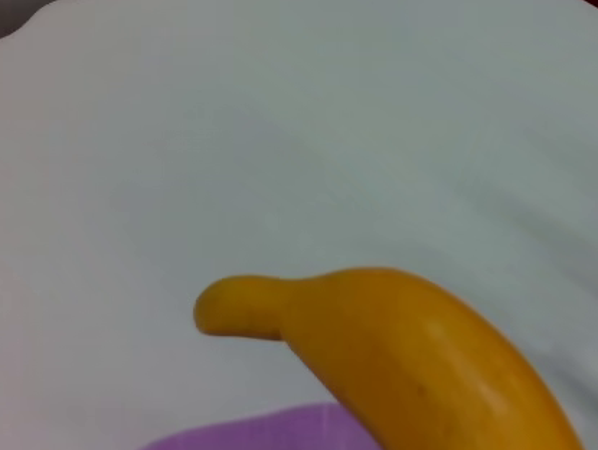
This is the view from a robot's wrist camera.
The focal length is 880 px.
measured depth of the spot at pixel [242, 110] - 53.0 centimeters
which nearer the spot at pixel [258, 206] vs the spot at pixel [190, 427] - the spot at pixel [190, 427]
the spot at pixel [41, 65] vs the spot at pixel [144, 430] farther - the spot at pixel [41, 65]
distance camera to the spot at pixel [463, 290] - 45.0 centimeters
true distance the spot at pixel [258, 206] to the spot at pixel [190, 427] - 14.1 centimeters
the spot at pixel [144, 430] ↔ the spot at pixel [460, 218] distance - 21.8 centimeters
